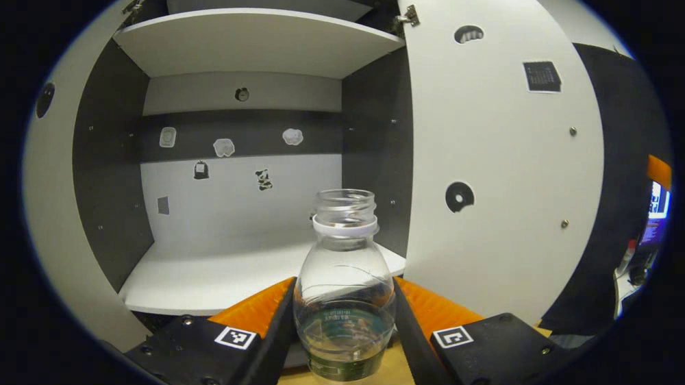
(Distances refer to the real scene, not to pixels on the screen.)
* **measured distance the point at [367, 49] to the point at [324, 75]:** 17.3 cm
* **the point at [203, 172] distance to camera:** 39.8 cm
* **Euclidean the point at [333, 266]–the point at [425, 107]:** 26.4 cm
* **lens-to-point at [367, 49] distance:** 32.3 cm
* **farther from viewpoint the point at [333, 266] vs the point at [308, 220]:** the point at [308, 220]
* **lens-to-point at [425, 107] distance:** 26.7 cm
* **the point at [511, 71] depth from viewpoint:** 14.2 cm
